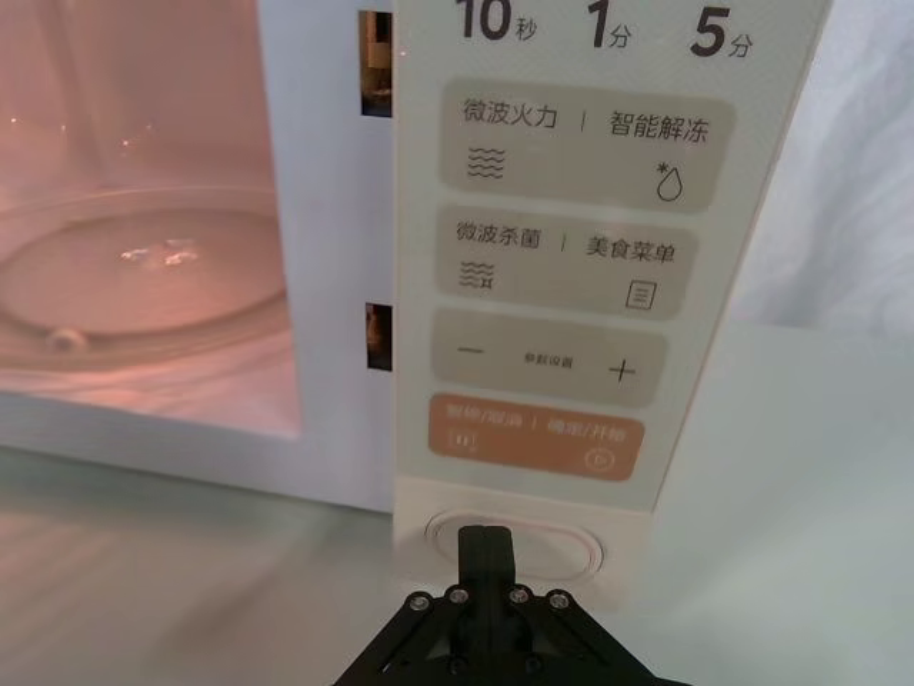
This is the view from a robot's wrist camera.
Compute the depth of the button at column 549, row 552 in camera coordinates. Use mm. Somewhere near 180mm.
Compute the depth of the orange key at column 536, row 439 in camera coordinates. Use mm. Somewhere near 156mm.
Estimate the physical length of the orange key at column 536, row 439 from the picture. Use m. Somewhere around 0.06m.
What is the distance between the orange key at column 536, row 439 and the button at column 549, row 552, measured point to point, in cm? 5cm
